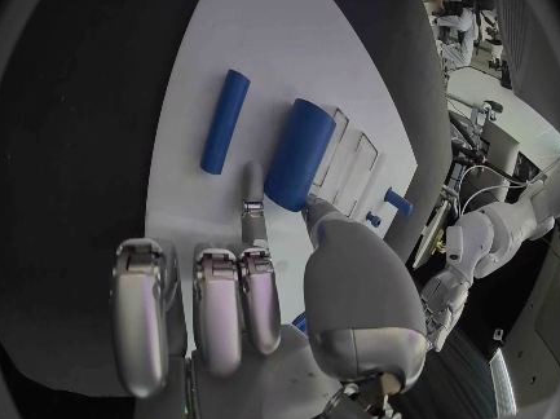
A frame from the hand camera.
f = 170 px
(1) check: width of the cylinder at pixel (299, 153) < 0.019 meters? Return a boolean.
Solution: false
(2) Does the rod at pixel (224, 119) or the cylinder at pixel (299, 153) sit farther from the camera? Tell me briefly.
Solution: The cylinder.
